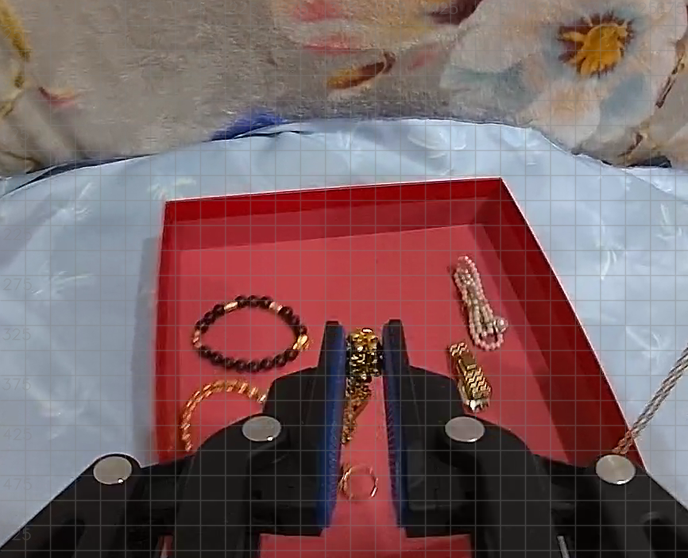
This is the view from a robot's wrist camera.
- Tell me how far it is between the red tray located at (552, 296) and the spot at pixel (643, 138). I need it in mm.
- It's about 265 mm.
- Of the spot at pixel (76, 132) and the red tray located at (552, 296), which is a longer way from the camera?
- It would be the spot at pixel (76, 132).
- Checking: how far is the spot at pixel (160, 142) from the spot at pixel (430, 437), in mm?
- Best guess: 397 mm.
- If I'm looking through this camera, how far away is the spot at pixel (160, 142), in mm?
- The depth is 404 mm.
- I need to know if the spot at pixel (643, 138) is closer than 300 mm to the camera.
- no
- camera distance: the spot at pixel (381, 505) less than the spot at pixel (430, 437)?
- no
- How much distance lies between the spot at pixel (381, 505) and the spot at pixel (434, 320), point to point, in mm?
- Straight line: 130 mm.
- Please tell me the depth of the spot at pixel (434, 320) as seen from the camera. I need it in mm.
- It's roughly 325 mm from the lens.
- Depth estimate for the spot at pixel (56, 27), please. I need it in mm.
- Looks like 291 mm.
